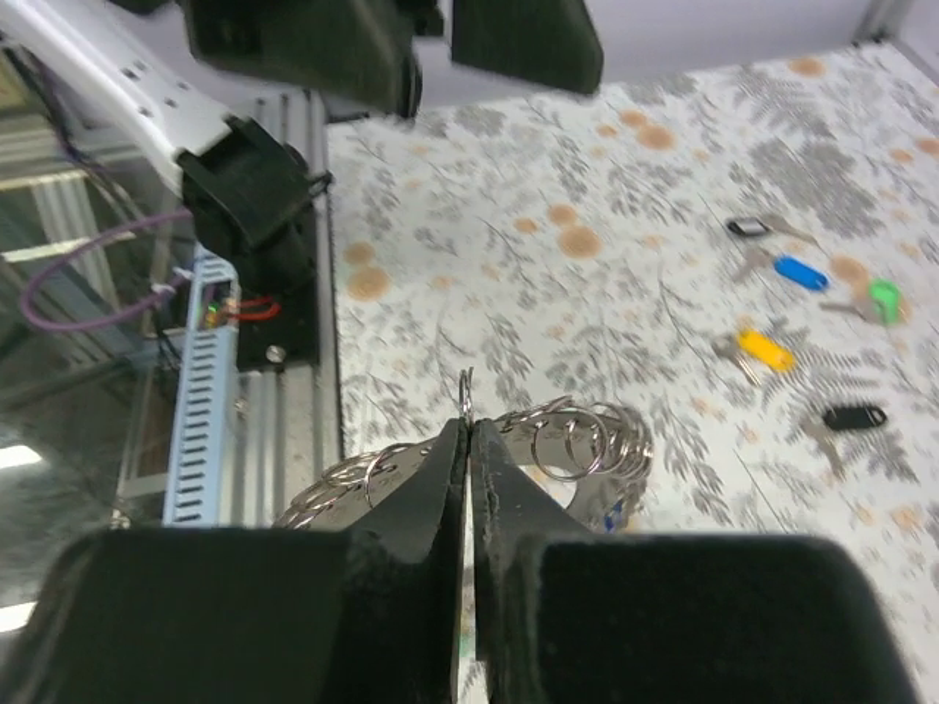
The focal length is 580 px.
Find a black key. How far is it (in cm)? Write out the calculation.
Pixel: (839, 418)
Edge pixels: (823, 420), (885, 415)
Size in the image = √((885 - 823)² + (420 - 415)²) = 62 px
Actual size ≈ 4.8 cm
Distance from the camera = focal length × actual size / size in the image = 580 × 4.8 / 62 = 44.9 cm
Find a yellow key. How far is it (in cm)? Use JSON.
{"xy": [757, 345], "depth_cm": 46.7}
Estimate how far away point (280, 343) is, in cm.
48.4
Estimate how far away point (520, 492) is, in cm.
9.5
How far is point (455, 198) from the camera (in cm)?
58.6
